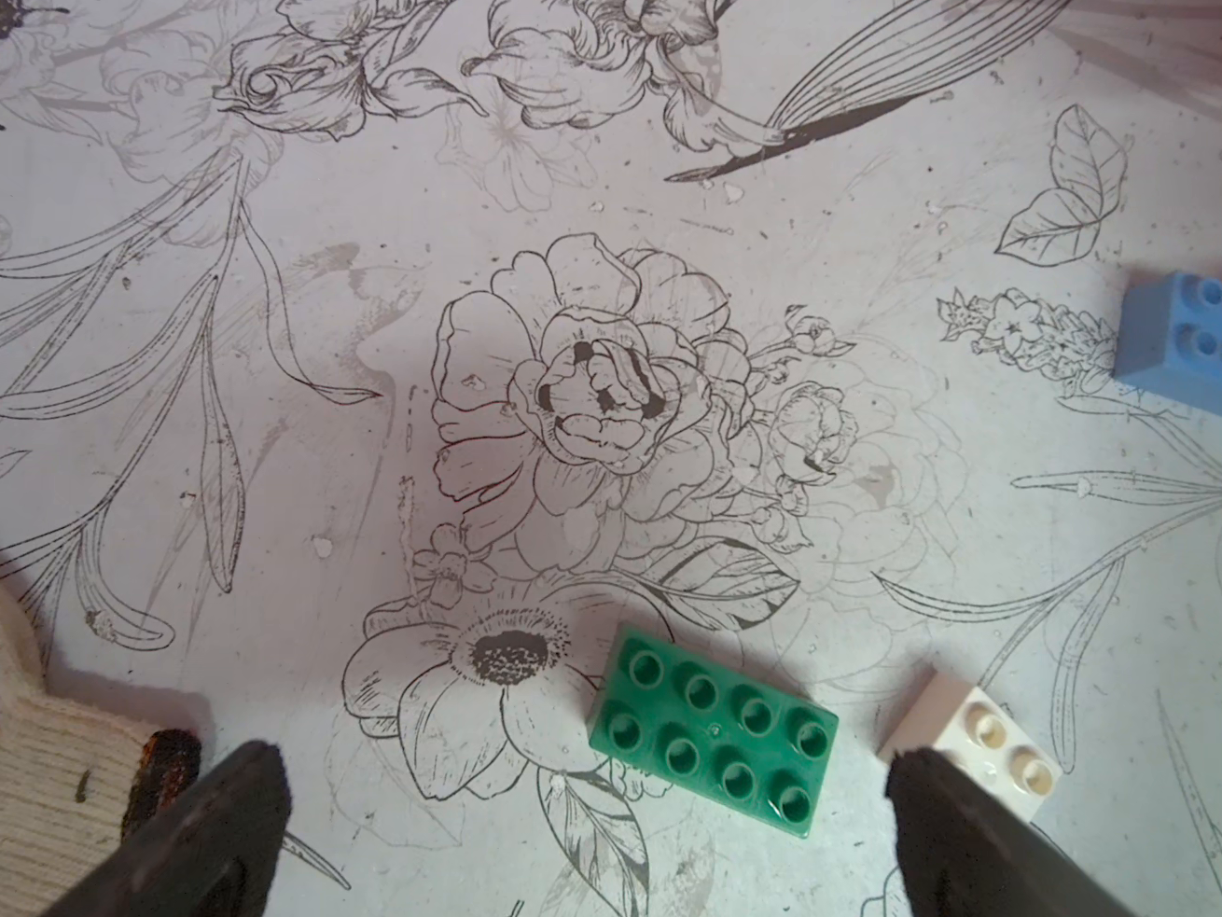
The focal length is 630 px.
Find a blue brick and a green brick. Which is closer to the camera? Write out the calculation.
Blue brick: pixel (1191, 354), depth ≈ 19.3 cm
Green brick: pixel (687, 719), depth ≈ 17.3 cm
Comparison: 17.3 < 19.3
Closer: green brick
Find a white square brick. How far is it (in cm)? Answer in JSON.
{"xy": [954, 719], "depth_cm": 17.6}
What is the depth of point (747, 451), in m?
0.207
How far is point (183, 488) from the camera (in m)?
0.198
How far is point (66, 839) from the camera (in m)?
0.170
